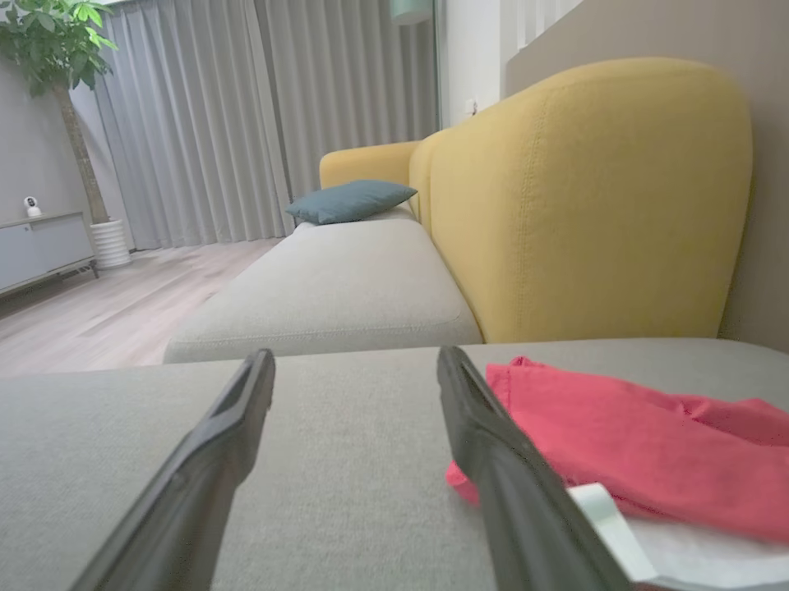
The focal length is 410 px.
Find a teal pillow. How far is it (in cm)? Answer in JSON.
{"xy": [340, 203], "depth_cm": 171.6}
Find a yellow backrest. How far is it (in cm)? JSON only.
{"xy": [592, 173], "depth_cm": 48.6}
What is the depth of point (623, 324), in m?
0.550
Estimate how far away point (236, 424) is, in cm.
8.5
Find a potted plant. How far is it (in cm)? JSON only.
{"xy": [48, 39], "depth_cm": 263.5}
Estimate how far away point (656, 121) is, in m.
0.461
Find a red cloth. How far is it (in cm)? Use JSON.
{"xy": [709, 462], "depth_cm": 21.7}
